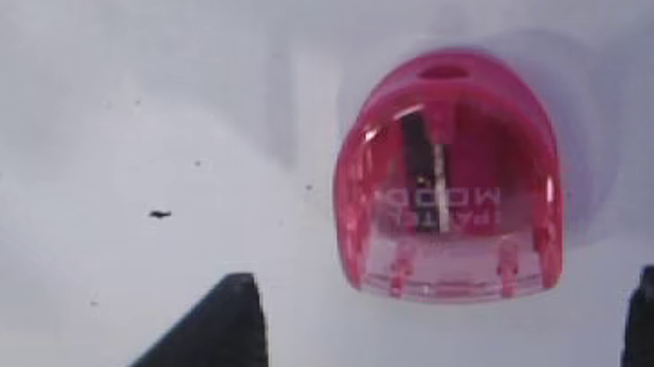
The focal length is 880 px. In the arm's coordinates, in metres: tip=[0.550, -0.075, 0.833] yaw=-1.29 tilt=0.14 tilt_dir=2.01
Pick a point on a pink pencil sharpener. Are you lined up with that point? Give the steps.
Pink pencil sharpener: at (447, 184)
Spot straight below the gripper: (454, 212)
Gap right in the picture ~ -0.001 m
Gap up in the picture ~ 0.004 m
Picture right, in the arm's axes = (cos(yaw), sin(yaw)) = (cos(-1.29), sin(-1.29)) = (0.277, -0.961)
Picture up, in the arm's axes = (-sin(yaw), cos(yaw)) = (0.961, 0.277)
Move = gap right * picture right + gap up * picture up = -0.001 * (0.277, -0.961) + 0.004 * (0.961, 0.277) = (0.004, 0.002) m
Goal = tip + move = (0.550, -0.075) + (0.004, 0.002) = (0.554, -0.073) m
Distance to move = sqrt(0.004**2 + 0.002**2) = 0.004 m
Lined up (within 0.02 m)? 0.004 < 0.02, so yes
